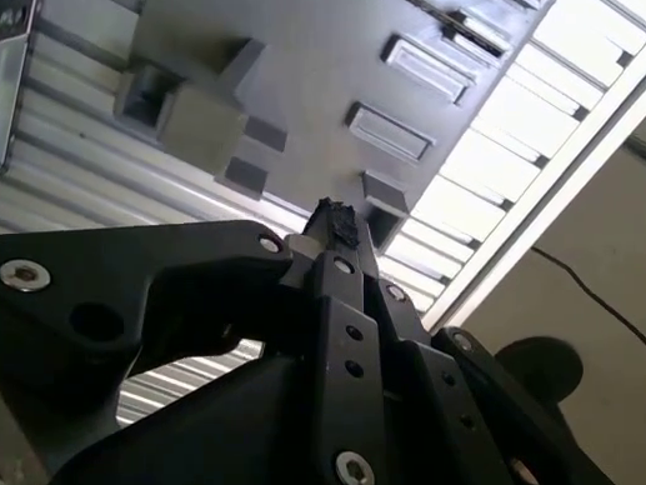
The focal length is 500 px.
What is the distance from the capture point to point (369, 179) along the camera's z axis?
0.343 meters

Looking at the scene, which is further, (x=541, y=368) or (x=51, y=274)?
(x=541, y=368)

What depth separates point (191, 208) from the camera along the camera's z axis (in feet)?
1.234

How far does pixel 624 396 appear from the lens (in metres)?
1.661

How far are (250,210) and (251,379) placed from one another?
304 millimetres

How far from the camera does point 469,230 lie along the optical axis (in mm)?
384

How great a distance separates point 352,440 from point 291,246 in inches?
2.53

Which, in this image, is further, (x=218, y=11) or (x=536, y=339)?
(x=536, y=339)

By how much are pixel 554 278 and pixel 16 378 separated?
1.514 metres

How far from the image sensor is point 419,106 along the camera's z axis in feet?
1.071

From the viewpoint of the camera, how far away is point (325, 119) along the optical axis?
13.04 inches

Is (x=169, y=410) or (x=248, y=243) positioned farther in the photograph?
(x=248, y=243)

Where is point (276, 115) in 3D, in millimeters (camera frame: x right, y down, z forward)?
(-31, -84, 331)

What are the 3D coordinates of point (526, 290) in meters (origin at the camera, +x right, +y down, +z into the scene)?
(0.591, 0.140, 1.426)

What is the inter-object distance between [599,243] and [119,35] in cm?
137.0

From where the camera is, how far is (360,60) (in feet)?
1.023

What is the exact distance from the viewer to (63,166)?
359 mm
